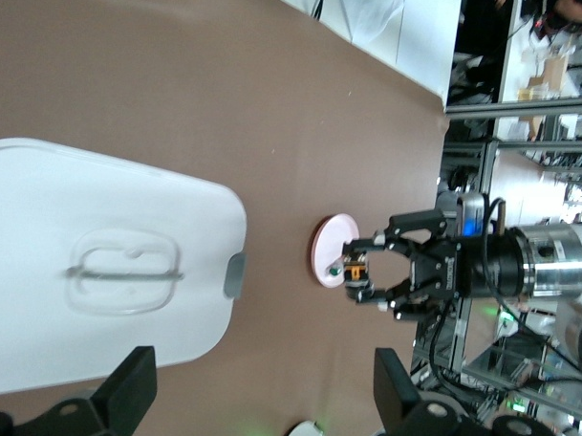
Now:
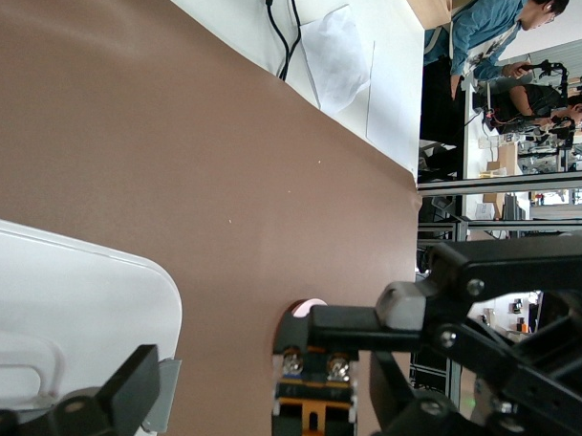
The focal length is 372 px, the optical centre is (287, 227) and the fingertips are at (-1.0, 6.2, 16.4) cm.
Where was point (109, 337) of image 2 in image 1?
[202, 237]
